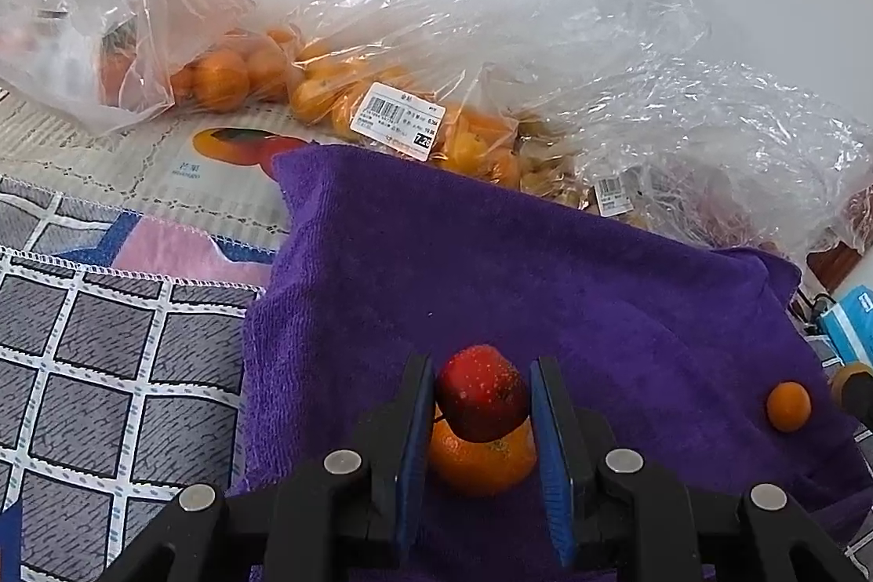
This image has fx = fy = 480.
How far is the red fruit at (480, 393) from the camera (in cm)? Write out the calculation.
Actual size ≈ 2.4 cm
Opposite edges: (458, 352), (503, 436)
Size in the image = √((503 - 458)² + (436 - 352)²) = 95 px
Depth = focal length · actual size / size in the image = 480 · 2.4 / 95 = 12.1 cm
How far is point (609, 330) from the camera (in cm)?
26.4
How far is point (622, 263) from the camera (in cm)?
30.2
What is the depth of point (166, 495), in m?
0.111
